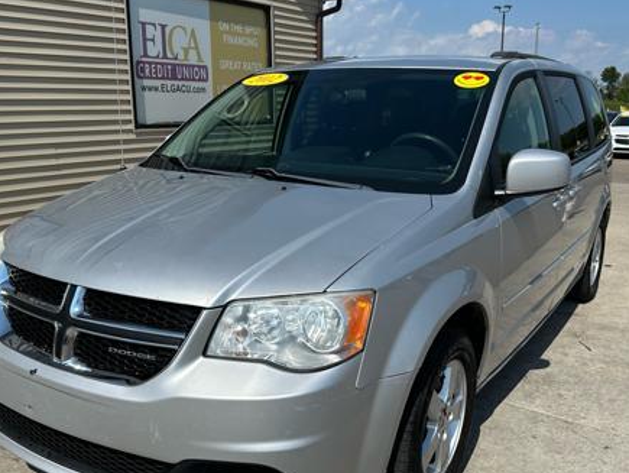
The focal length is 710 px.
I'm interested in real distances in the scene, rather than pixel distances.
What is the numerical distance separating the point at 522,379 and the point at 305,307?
8.07ft

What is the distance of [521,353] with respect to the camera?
4621mm

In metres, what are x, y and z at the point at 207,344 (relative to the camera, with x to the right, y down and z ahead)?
(-0.32, 0.33, 2.11)

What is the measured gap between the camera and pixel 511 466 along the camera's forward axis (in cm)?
319

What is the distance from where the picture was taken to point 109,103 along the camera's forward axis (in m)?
7.99

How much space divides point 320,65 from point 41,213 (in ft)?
5.75

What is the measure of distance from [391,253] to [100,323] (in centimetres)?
97

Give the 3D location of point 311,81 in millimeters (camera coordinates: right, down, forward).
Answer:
(-16, -825, 3801)

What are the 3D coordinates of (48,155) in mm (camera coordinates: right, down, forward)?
(-2813, -855, 7450)

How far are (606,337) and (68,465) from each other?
392 cm

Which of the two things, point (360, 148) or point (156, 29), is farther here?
point (156, 29)

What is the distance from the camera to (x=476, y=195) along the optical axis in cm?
290

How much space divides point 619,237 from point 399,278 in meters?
7.43

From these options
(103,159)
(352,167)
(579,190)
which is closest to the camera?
(352,167)

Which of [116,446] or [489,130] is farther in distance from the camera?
[489,130]

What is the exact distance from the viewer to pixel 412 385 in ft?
7.78

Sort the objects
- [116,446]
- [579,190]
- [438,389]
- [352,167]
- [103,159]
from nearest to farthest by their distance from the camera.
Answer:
[116,446] < [438,389] < [352,167] < [579,190] < [103,159]

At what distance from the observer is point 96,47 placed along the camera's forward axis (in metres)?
7.77

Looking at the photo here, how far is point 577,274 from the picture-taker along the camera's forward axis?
5002 millimetres

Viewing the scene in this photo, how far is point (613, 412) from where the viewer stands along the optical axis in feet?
12.4

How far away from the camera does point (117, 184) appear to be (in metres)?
3.32

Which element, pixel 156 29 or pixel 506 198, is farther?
pixel 156 29

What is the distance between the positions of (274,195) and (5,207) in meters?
5.13
